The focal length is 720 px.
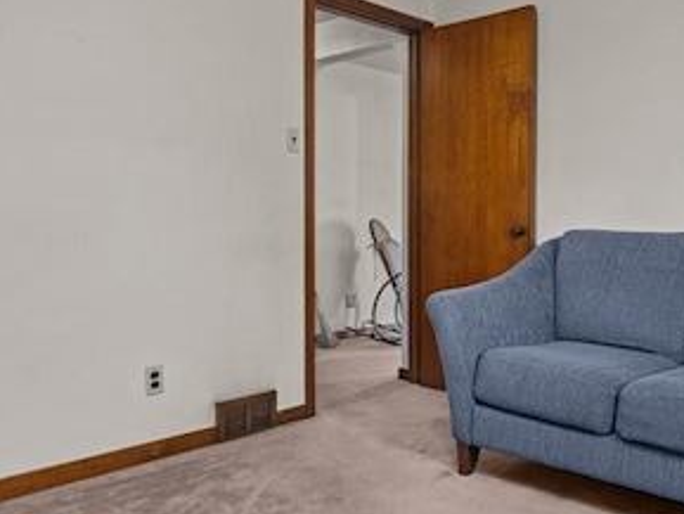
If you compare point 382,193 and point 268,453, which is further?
point 382,193

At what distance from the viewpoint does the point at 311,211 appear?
363cm

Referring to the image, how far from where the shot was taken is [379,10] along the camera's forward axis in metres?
3.90

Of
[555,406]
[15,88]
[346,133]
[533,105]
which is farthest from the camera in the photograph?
[346,133]

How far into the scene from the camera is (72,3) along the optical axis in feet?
9.51

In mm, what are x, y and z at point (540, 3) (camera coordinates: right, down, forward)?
(1041, -1330, 3568)

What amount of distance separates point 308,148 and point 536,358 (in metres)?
1.66

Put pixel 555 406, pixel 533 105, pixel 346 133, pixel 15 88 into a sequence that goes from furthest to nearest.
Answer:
1. pixel 346 133
2. pixel 533 105
3. pixel 15 88
4. pixel 555 406

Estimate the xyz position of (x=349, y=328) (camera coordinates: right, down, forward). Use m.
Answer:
(0.10, 0.60, 6.24)

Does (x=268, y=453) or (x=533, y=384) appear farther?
(x=268, y=453)

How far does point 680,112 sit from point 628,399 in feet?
4.91

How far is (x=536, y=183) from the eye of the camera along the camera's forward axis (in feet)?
11.8

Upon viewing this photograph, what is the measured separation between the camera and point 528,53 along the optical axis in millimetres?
3516

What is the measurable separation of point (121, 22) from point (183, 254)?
0.96 m

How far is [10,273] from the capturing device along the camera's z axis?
2811mm

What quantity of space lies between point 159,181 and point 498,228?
1.67m

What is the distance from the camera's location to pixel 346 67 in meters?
6.09

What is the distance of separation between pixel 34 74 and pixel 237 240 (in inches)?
40.5

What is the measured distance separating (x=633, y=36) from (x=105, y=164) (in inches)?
92.7

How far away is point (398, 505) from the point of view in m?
2.47

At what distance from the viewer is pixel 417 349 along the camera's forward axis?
4.23 m

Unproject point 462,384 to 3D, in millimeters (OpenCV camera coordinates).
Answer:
(463, 479, 2671)

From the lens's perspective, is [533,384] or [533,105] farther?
[533,105]
